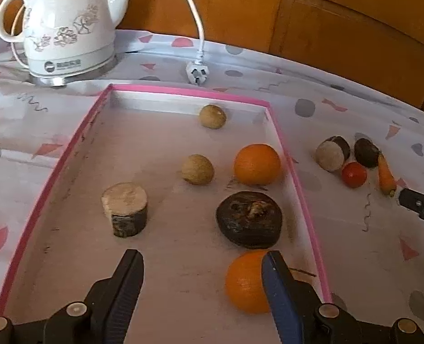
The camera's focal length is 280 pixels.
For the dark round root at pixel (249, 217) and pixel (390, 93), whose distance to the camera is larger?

pixel (390, 93)

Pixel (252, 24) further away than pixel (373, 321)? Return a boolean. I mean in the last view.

true

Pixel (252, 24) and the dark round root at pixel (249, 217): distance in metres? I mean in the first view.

0.405

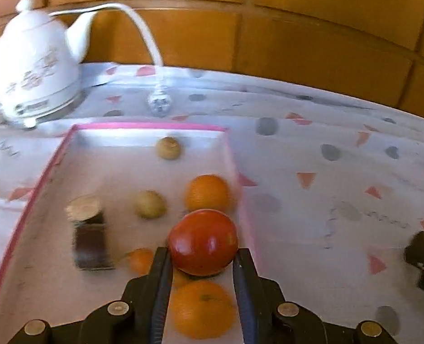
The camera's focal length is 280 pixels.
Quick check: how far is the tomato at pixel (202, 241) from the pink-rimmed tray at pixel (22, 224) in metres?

0.174

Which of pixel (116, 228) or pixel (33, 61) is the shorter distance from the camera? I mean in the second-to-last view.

pixel (116, 228)

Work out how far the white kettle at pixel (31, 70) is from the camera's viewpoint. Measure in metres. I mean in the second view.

0.314

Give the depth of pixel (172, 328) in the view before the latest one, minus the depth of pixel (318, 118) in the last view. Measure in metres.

-0.301

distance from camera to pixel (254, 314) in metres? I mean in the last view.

0.075

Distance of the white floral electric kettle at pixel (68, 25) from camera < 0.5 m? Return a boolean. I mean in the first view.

true

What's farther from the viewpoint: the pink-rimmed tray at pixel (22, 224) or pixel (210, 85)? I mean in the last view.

pixel (210, 85)

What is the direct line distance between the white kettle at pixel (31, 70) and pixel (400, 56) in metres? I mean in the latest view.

0.680

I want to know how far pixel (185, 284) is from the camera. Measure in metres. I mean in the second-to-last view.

0.169

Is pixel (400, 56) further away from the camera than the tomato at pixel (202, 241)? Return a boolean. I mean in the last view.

true

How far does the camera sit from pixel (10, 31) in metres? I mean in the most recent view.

0.291

